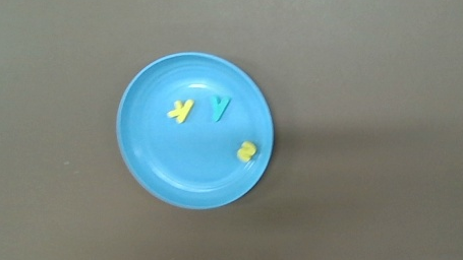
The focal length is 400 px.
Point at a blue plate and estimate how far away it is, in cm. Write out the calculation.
Pixel: (200, 159)
Endpoints: (117, 131), (273, 131)
Size in pixels = 273 - 117 = 156 px
Real size: about 19.8 cm
Distance = focal length * real size / size in pixels = 400 * 19.8 / 156 = 50.8 cm
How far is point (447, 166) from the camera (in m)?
0.493
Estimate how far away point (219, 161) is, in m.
0.516
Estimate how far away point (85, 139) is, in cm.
53.5
